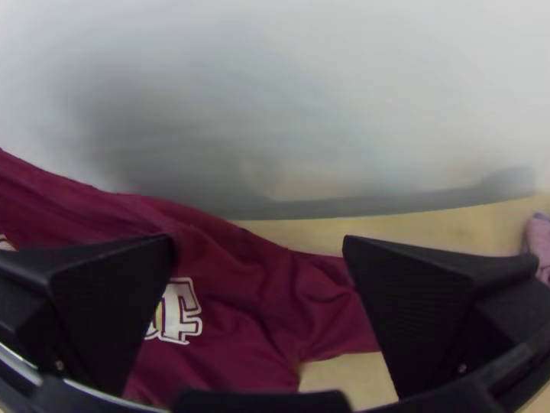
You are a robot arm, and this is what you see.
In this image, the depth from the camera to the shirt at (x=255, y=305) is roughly 217 mm.
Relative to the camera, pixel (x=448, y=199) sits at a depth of 374 mm.
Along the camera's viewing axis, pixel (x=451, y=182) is 341 mm out.
